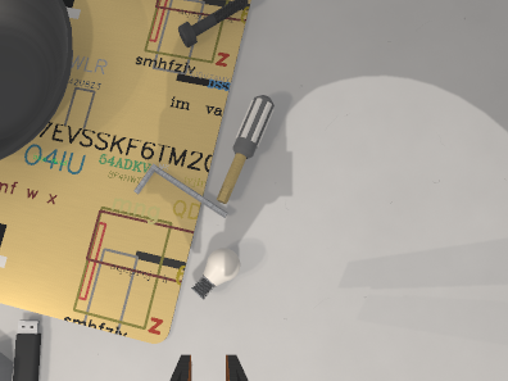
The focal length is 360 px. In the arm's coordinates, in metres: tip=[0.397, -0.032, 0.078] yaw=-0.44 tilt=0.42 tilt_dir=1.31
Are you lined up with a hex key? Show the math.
Hex key: pixel (180, 186)
Going straight down, the gripper lands at: (218, 341)
Gap right in the image ≈ -0.024 m
Gap up in the image ≈ 0.106 m
Image right, in the arm's axes = (cos(yaw), sin(yaw)) = (cos(-0.44), sin(-0.44)) = (0.905, -0.426)
Image up, in the arm's axes = (-sin(yaw), cos(yaw)) = (0.426, 0.905)
Move = gap right · image right + gap up · image up = -0.024 · (0.905, -0.426) + 0.106 · (0.426, 0.905) = (0.023, 0.106) m
Target = tip + move = (0.397, -0.032) + (0.023, 0.106) = (0.420, 0.074) m
Length of the move = √(0.023² + 0.106²) = 0.108 m
Lined up (within 0.02 m)? 0.108 ≥ 0.02, so no
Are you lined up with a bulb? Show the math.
Bulb: pixel (217, 271)
Going straight down, the gripper lands at: (218, 341)
Gap right in the image ≈ 0.002 m
Gap up in the image ≈ 0.046 m
Image right, in the arm's axes = (cos(yaw), sin(yaw)) = (cos(-0.44), sin(-0.44)) = (0.905, -0.426)
Image up, in the arm's axes = (-sin(yaw), cos(yaw)) = (0.426, 0.905)
Move = gap right · image right + gap up · image up = 0.002 · (0.905, -0.426) + 0.046 · (0.426, 0.905) = (0.021, 0.041) m
Target = tip + move = (0.397, -0.032) + (0.021, 0.041) = (0.418, 0.009) m
Length of the move = √(0.021² + 0.041²) = 0.046 m
Lined up (within 0.02 m)? 0.046 ≥ 0.02, so no
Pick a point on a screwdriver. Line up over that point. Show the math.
Screwdriver: pixel (247, 141)
Going straight down, the gripper lands at: (218, 341)
Gap right in the image ≈ 0.023 m
Gap up in the image ≈ 0.132 m
Image right, in the arm's axes = (cos(yaw), sin(yaw)) = (cos(-0.44), sin(-0.44)) = (0.905, -0.426)
Image up, in the arm's axes = (-sin(yaw), cos(yaw)) = (0.426, 0.905)
Move = gap right · image right + gap up · image up = 0.023 · (0.905, -0.426) + 0.132 · (0.426, 0.905) = (0.077, 0.110) m
Target = tip + move = (0.397, -0.032) + (0.077, 0.110) = (0.474, 0.078) m
Length of the move = √(0.077² + 0.110²) = 0.134 m
Lined up before the move (within 0.02 m)? 0.134 ≥ 0.02, so no
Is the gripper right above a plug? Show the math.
Plug: pixel (27, 358)
Going straight down, the gripper lands at: (218, 341)
Gap right in the image ≈ -0.129 m
Gap up in the image ≈ -0.011 m
Image right, in the arm's axes = (cos(yaw), sin(yaw)) = (cos(-0.44), sin(-0.44)) = (0.905, -0.426)
Image up, in the arm's axes = (-sin(yaw), cos(yaw)) = (0.426, 0.905)
Move = gap right · image right + gap up · image up = -0.129 · (0.905, -0.426) + (-0.011) · (0.426, 0.905) = (-0.121, 0.045) m
Target = tip + move = (0.397, -0.032) + (-0.121, 0.045) = (0.276, 0.013) m
Length of the move = √((-0.121)² + 0.045²) = 0.129 m
Lined up (within 0.02 m)? 0.129 ≥ 0.02, so no
